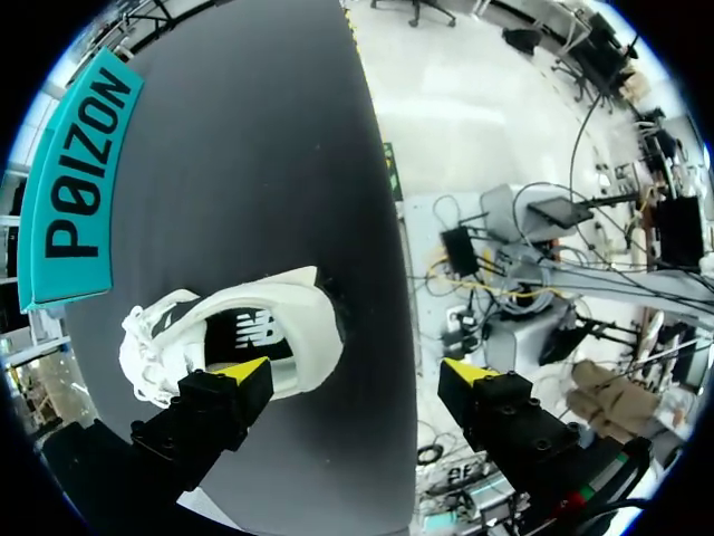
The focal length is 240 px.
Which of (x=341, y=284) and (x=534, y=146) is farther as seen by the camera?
(x=534, y=146)

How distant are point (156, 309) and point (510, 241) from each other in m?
0.976

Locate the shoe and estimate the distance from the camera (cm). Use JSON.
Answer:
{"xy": [240, 328], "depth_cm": 17.6}

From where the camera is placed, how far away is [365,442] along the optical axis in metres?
0.233

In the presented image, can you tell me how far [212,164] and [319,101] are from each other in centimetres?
13.9

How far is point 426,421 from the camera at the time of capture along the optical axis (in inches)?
41.09

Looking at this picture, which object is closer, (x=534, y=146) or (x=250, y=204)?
(x=250, y=204)

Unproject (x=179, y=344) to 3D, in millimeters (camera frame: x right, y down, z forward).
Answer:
(-131, 52, 130)

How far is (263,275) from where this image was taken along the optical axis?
21.6 centimetres

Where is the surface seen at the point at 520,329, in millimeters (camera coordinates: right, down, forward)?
(619, 213, 725)

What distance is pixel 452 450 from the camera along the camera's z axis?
1.072 m

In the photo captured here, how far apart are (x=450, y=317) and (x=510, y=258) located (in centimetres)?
36.9

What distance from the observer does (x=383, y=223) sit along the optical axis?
0.221 meters

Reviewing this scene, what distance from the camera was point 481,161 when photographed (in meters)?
0.992

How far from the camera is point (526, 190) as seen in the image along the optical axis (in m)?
0.661

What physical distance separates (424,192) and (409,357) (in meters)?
0.891

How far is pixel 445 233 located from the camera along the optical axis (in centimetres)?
87.5

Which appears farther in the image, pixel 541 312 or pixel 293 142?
pixel 541 312
